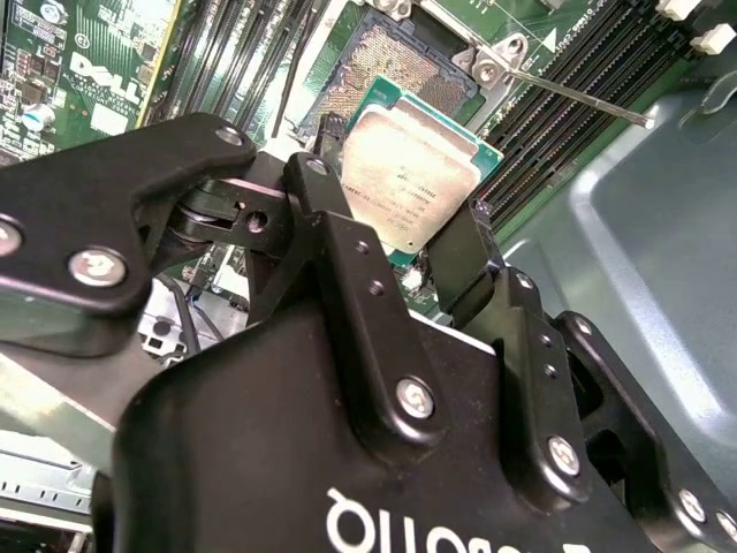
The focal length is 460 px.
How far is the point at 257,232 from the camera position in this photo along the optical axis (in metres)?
0.111

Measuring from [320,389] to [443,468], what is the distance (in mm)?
22

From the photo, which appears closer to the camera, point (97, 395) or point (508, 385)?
point (97, 395)

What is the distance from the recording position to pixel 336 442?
0.064 metres

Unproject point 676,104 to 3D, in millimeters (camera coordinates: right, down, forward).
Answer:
(124, -68, 180)

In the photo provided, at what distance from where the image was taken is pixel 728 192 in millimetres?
150

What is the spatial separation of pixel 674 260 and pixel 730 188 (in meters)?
0.029

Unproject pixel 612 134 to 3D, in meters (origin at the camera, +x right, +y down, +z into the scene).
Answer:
(0.106, -0.060, 0.194)

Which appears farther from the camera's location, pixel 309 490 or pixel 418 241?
pixel 418 241

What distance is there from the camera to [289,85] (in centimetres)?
17.9

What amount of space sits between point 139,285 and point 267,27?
0.448 feet

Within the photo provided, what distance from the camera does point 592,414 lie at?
4.31 inches

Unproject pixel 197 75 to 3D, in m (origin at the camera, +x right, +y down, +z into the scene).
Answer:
(-0.065, -0.077, 0.176)

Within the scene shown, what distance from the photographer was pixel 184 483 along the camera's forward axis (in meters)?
0.050

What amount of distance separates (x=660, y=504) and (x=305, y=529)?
0.233 ft

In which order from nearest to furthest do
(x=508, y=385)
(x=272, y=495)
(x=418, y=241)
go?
(x=272, y=495)
(x=508, y=385)
(x=418, y=241)

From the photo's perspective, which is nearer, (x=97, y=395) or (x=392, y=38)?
(x=97, y=395)

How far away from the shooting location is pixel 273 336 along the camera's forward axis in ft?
0.238

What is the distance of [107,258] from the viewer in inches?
2.50

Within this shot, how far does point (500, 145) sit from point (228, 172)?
0.434 ft

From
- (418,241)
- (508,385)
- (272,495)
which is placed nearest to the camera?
(272,495)

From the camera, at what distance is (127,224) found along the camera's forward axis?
0.230 ft

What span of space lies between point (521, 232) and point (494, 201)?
0.080ft
